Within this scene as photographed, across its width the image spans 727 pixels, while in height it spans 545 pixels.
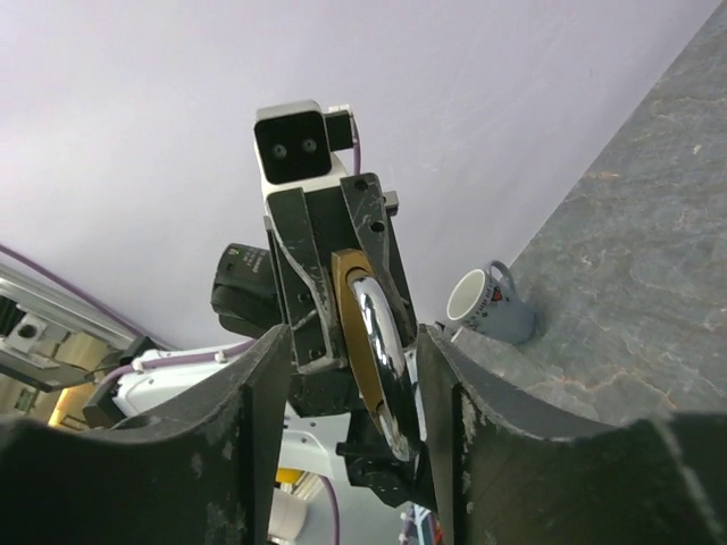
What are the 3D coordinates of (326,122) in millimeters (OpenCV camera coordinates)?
(-21, -89, 261)

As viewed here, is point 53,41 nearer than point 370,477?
No

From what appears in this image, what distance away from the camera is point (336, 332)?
0.161m

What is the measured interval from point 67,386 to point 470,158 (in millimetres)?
697

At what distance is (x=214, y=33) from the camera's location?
22.99 inches

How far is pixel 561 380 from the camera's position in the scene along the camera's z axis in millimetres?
443

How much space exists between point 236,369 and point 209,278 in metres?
0.658

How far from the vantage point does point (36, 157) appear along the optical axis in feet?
2.097

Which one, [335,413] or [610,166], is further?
[610,166]

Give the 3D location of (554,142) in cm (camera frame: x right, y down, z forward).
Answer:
(28.6, -19.4, 65.2)

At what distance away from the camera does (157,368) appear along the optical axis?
1.398ft

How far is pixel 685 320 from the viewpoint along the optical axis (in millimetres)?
356

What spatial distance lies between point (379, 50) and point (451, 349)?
580 mm

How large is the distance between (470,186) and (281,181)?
18.27 inches

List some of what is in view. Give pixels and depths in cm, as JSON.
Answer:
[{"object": "chrome shackle", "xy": [383, 341], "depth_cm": 13.7}]

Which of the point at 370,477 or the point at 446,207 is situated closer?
the point at 370,477

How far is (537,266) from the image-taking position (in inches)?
22.83

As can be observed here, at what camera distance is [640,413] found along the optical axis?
0.352 metres
